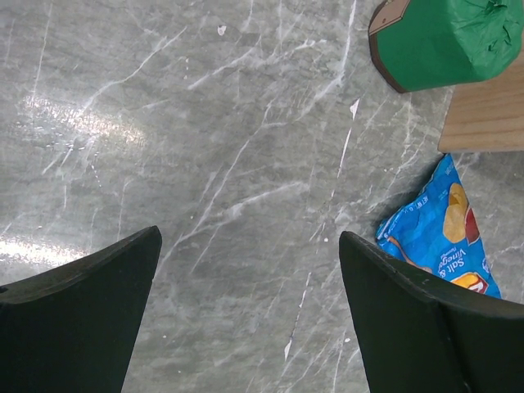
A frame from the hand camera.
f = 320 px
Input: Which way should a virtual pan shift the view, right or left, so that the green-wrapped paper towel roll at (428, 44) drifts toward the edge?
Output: left
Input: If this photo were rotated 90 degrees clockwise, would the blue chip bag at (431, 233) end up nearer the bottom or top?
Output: bottom
